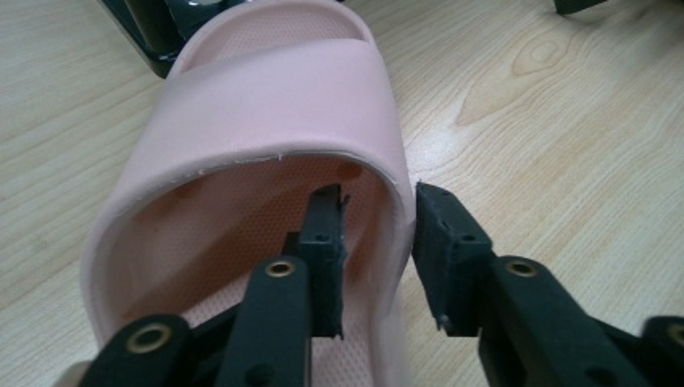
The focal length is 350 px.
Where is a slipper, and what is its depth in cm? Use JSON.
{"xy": [275, 123], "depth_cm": 8.5}
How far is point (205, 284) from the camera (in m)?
0.13
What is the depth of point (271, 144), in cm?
7.9
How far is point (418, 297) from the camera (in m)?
0.14
